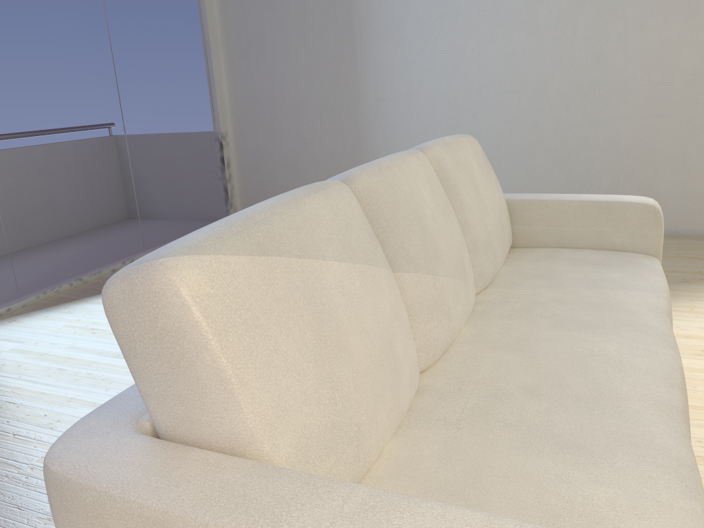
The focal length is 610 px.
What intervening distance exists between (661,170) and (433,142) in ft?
8.28

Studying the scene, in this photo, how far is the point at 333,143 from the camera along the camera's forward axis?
4.69 meters

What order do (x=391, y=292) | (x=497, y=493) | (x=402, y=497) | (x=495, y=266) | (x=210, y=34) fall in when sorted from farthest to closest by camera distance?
(x=210, y=34)
(x=495, y=266)
(x=391, y=292)
(x=497, y=493)
(x=402, y=497)

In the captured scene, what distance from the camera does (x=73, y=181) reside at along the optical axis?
12.0 feet

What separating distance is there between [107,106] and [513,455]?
11.8 feet

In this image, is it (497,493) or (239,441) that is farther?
(497,493)

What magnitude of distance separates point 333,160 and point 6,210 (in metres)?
2.30

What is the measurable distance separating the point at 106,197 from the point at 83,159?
286mm

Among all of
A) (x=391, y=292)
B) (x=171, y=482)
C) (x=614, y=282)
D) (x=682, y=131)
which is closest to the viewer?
(x=171, y=482)

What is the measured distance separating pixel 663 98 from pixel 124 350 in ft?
12.4

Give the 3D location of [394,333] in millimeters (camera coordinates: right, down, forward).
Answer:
(87, 143, 1249)

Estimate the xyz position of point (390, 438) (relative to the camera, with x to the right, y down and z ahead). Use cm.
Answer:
(8, 34, 118)

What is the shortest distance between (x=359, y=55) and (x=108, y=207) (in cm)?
205

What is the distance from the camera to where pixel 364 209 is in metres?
1.40

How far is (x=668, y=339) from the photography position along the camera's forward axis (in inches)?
61.8

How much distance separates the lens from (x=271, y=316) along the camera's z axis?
3.04 ft

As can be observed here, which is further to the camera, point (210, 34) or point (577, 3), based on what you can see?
point (210, 34)

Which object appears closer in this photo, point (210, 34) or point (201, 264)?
point (201, 264)

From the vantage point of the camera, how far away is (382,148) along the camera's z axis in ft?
14.9

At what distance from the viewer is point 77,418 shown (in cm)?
212

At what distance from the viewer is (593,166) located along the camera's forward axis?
400cm

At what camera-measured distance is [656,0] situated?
11.8ft

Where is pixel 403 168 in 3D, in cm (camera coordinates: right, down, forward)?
(13, -25, 160)
